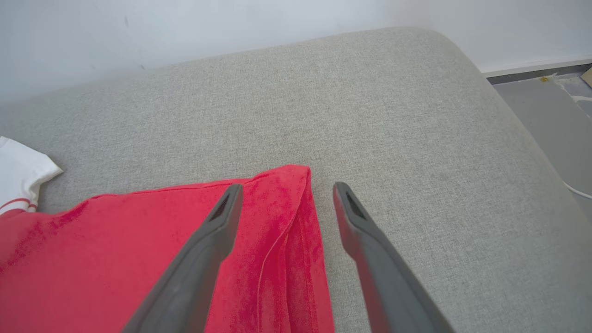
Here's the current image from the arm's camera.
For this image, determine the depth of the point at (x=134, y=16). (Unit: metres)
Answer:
Around 0.378 metres.
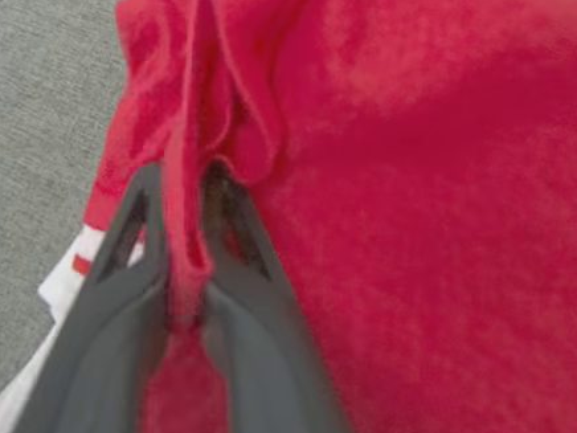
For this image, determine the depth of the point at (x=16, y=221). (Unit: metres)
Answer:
Around 0.166 metres.
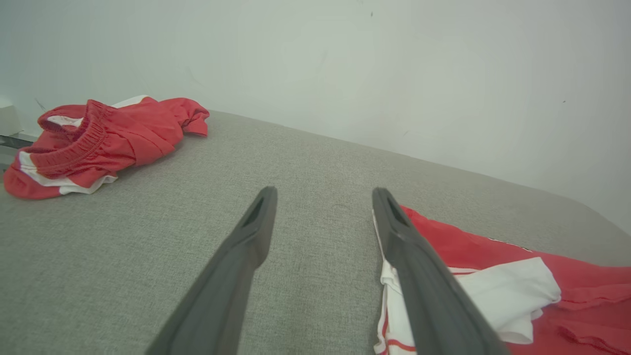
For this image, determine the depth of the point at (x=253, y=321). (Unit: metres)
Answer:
Around 0.177 metres.
